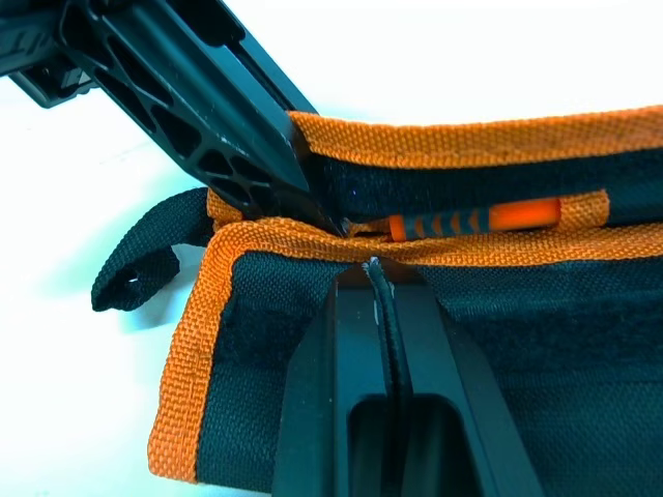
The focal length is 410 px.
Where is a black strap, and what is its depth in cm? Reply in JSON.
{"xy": [141, 264], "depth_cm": 11.0}
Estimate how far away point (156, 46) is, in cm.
8.5
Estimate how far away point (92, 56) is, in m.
0.091
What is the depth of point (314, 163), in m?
0.096
